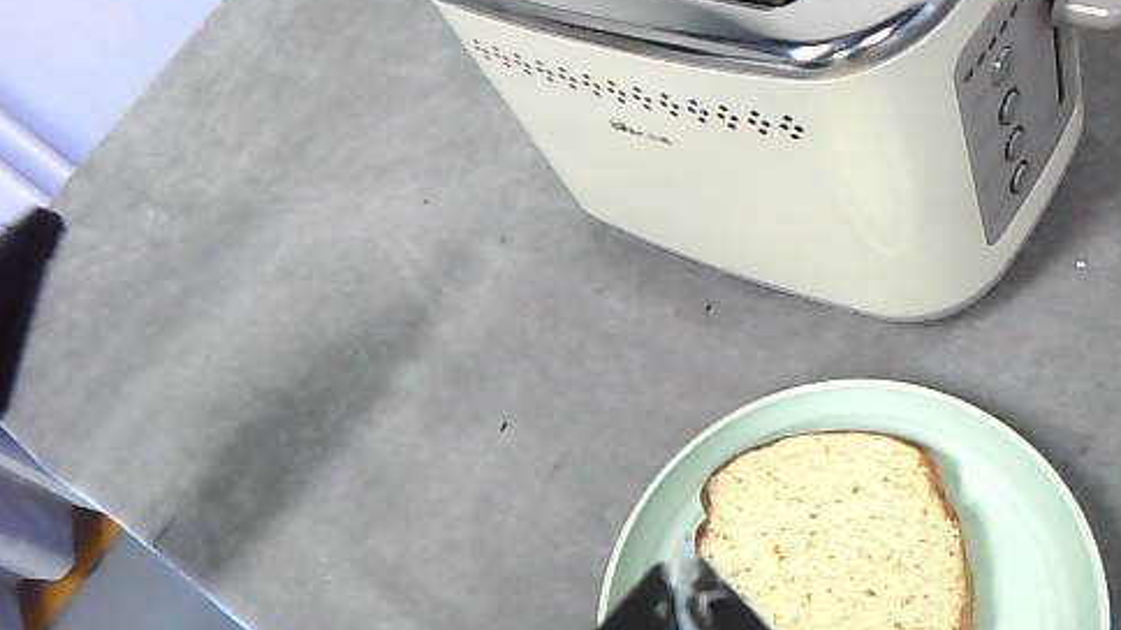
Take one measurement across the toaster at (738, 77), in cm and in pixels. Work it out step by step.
Physical span ≈ 25.3 cm
Opposite edges: (487, 77), (1080, 77)
Span in the image = 1080 − 487 = 593 px
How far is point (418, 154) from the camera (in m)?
0.670
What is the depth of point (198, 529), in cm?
58.4
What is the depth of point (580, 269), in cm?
57.5
